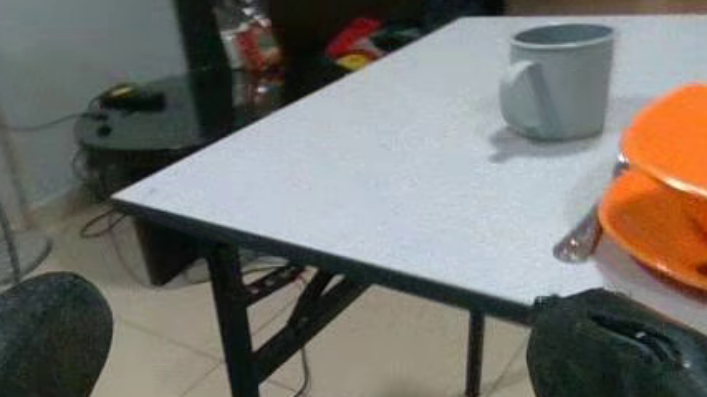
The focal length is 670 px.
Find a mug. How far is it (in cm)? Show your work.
Position in the image: (553, 83)
Edge pixels: (502, 81), (608, 81)
Apparent span = 608 − 502 = 106 px
Actual span ≈ 7.9 cm
Depth = focal length × actual span / apparent span = 670 × 7.9 / 106 = 49.9 cm
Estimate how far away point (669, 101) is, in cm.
40.5
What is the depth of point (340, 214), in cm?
50.0
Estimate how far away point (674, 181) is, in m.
0.341
